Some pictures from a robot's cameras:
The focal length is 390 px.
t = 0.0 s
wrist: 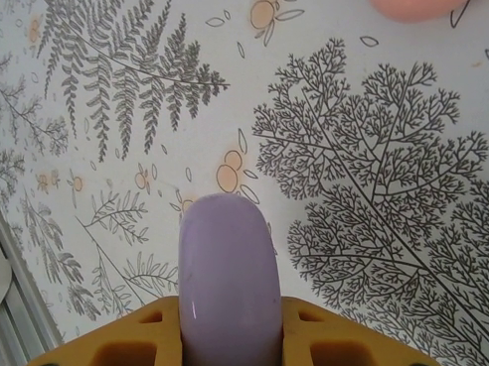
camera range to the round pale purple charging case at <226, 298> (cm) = 7
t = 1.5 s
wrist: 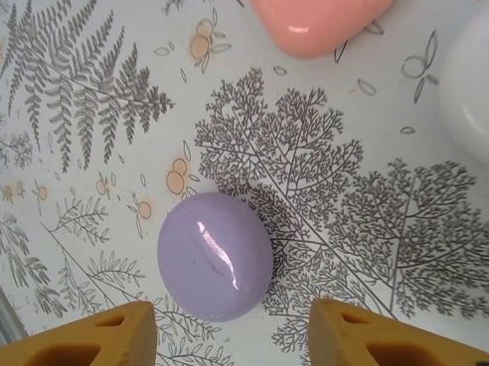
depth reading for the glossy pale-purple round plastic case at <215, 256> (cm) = 14
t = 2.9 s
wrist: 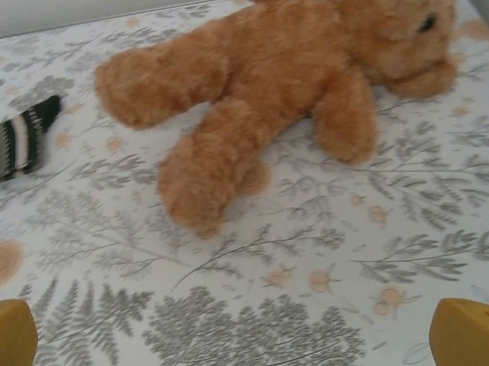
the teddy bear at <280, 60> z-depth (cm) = 31
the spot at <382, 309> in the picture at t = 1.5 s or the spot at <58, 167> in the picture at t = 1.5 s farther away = spot at <58, 167> in the picture at t = 1.5 s
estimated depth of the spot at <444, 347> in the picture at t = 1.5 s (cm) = 7
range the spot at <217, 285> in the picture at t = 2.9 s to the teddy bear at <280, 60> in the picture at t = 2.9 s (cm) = 18
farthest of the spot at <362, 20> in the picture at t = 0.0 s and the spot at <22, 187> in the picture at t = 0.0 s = spot at <22, 187> in the picture at t = 0.0 s
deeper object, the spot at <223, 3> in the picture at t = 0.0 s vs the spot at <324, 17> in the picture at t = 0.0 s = spot at <223, 3> in the picture at t = 0.0 s
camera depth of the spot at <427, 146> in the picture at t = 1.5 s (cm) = 12
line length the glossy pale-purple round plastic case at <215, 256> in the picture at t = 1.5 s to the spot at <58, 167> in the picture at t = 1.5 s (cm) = 13
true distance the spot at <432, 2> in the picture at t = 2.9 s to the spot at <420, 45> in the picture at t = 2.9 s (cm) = 3
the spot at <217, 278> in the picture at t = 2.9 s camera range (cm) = 28
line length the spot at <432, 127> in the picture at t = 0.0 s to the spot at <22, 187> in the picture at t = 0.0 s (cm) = 26
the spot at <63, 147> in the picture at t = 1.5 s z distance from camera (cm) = 22
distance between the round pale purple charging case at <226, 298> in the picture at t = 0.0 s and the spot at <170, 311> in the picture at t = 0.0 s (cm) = 2
